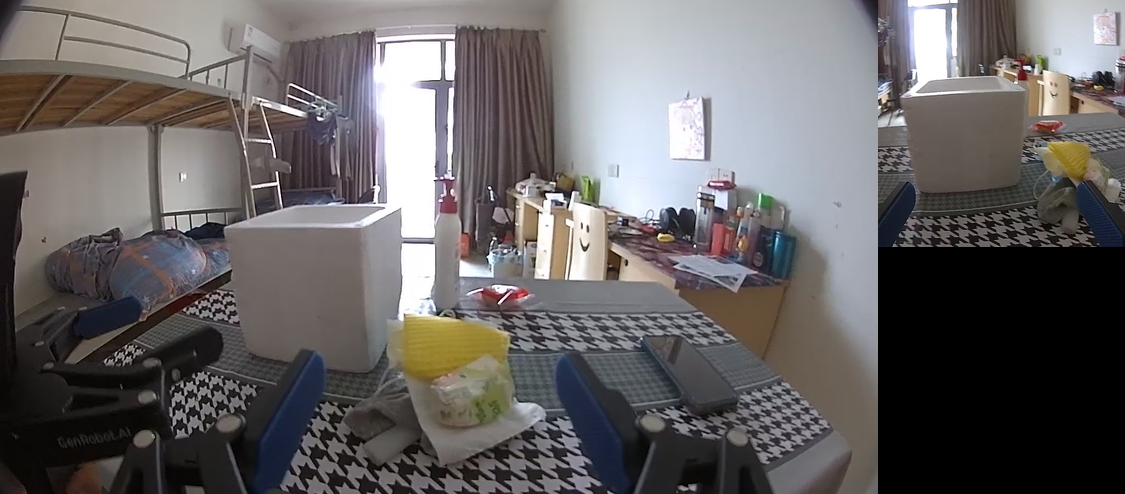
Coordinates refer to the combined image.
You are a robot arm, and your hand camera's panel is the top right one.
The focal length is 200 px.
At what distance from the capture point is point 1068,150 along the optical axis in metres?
0.291

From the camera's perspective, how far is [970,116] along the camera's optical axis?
261 mm

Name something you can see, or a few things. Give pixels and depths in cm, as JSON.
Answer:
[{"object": "red packet", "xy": [1046, 126], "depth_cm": 53.6}, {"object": "white foam box", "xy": [967, 135], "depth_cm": 27.0}, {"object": "grey cloth", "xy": [1054, 201], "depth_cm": 24.1}, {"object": "yellow sponge", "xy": [1070, 158], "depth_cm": 27.5}]

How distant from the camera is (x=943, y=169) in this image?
28.1 centimetres

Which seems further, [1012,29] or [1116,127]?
[1012,29]

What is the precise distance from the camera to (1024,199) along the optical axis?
0.291 metres

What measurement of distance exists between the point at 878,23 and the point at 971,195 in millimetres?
3232

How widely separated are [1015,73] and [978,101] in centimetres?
209.6

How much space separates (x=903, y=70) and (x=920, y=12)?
1.246 m

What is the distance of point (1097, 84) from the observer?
4.616 feet

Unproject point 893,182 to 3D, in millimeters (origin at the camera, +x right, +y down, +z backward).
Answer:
(-197, 108, -312)

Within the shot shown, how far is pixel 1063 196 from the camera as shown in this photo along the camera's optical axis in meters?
0.249

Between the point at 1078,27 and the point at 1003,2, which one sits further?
the point at 1003,2

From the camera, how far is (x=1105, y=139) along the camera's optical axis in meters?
0.496

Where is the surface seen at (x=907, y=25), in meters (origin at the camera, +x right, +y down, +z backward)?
(-1.783, -1.882, -3.147)

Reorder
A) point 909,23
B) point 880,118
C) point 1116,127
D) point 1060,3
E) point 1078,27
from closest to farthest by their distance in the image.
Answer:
point 1116,127
point 1078,27
point 1060,3
point 880,118
point 909,23

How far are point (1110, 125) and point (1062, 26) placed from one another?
6.394 feet

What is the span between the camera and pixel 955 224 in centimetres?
23.8
